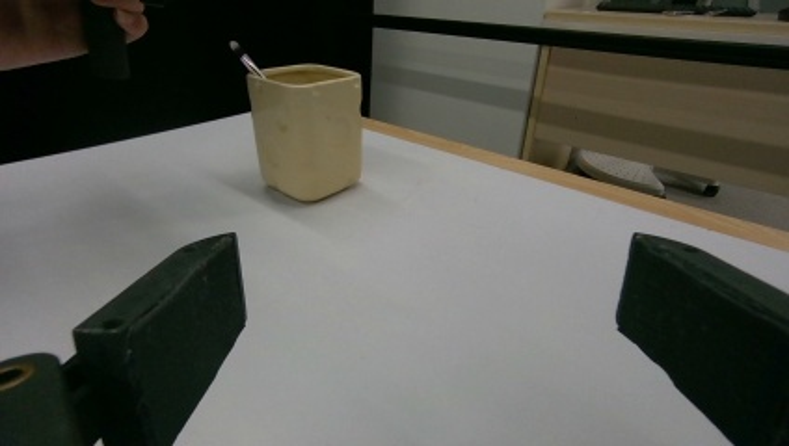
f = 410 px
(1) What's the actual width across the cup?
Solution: Edge to edge, the cup spans 3.8 in.
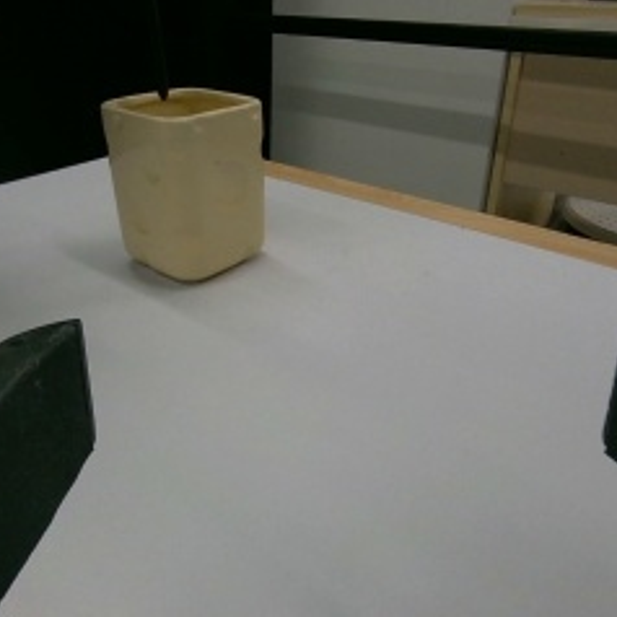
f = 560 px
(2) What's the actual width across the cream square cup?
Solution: Edge to edge, the cream square cup spans 3.8 in.
